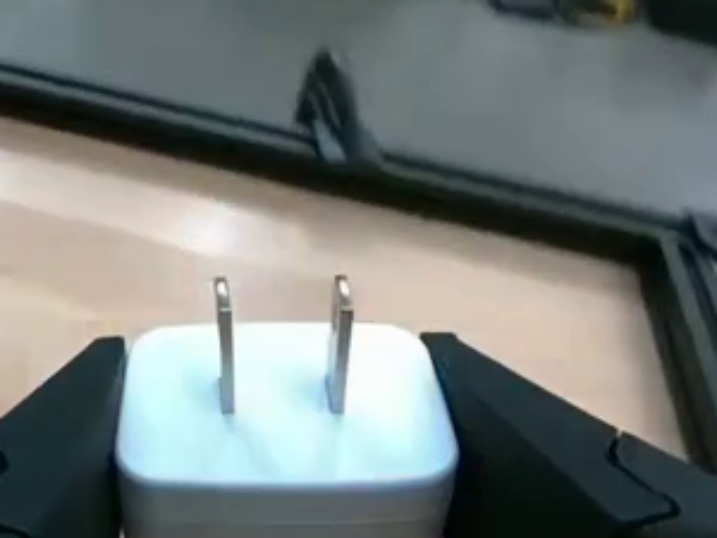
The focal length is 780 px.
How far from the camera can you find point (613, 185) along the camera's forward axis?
7.034 feet

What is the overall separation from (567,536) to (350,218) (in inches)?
10.48

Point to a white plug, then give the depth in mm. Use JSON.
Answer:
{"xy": [283, 450], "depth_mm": 83}

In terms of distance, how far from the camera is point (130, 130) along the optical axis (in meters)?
0.328

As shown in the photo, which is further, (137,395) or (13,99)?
(13,99)

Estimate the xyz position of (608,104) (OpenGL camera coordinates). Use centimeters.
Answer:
(72.0, 49.0, -245.2)

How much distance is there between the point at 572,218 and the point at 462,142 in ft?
5.924

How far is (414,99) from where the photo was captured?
2216mm

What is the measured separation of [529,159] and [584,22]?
38.05 inches

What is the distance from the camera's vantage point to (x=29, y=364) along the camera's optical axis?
240mm

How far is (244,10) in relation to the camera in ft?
7.700

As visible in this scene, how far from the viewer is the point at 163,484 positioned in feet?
0.255

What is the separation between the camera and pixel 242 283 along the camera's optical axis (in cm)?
29.1

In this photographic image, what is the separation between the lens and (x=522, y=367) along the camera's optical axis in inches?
11.72

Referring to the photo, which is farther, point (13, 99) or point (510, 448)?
point (13, 99)

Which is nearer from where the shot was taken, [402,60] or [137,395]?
[137,395]

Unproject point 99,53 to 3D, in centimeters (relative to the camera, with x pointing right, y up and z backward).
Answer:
(-69.7, 58.1, -199.6)

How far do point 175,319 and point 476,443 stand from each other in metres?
0.198
